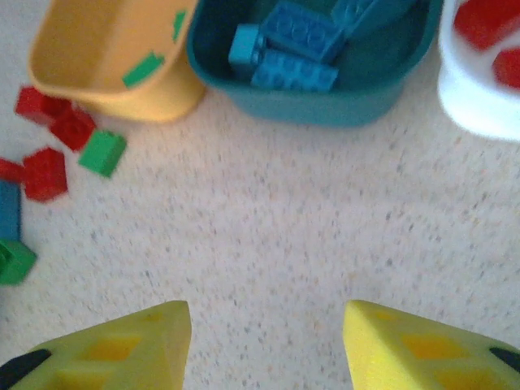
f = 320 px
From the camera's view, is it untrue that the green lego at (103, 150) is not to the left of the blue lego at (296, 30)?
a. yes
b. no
a. yes
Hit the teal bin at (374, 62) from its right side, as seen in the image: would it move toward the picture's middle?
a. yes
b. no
a. yes
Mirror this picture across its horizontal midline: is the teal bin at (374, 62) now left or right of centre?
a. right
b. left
a. right
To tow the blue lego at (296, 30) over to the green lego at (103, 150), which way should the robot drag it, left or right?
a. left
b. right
a. left
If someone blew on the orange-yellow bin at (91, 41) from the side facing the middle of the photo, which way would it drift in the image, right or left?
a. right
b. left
b. left
